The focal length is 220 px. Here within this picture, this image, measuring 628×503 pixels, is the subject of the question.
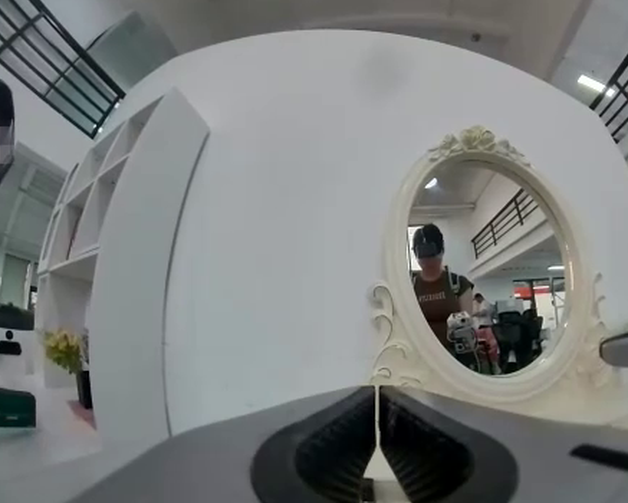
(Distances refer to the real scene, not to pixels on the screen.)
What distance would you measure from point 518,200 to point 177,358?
1101 mm

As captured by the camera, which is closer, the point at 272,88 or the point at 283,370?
the point at 283,370

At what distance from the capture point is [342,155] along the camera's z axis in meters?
0.645

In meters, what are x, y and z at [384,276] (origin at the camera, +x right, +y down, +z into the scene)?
(0.147, 0.052, 0.435)

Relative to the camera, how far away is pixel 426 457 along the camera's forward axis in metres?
0.051

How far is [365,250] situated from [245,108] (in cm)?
88.0

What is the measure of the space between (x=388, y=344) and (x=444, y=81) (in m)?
0.984

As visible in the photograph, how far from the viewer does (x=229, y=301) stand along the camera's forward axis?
23.80 inches

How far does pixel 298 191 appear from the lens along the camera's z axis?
0.651 meters

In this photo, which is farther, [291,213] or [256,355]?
[291,213]

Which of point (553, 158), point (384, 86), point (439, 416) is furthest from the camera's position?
point (384, 86)

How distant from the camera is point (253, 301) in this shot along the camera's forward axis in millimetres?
580

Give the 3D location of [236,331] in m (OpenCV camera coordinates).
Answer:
(-0.216, 0.209, 0.568)

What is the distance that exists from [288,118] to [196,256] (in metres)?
0.588

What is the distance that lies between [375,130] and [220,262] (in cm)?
63.0

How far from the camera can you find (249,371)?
0.520m

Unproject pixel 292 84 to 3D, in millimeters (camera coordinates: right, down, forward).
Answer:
(-133, -756, 890)

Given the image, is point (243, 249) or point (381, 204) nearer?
point (381, 204)

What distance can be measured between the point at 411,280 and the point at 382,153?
1.345 ft

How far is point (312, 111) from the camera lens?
0.764 meters

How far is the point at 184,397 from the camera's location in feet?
1.823

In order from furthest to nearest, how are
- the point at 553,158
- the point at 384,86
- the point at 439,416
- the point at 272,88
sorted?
the point at 272,88 → the point at 384,86 → the point at 553,158 → the point at 439,416

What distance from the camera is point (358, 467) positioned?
7.2 cm
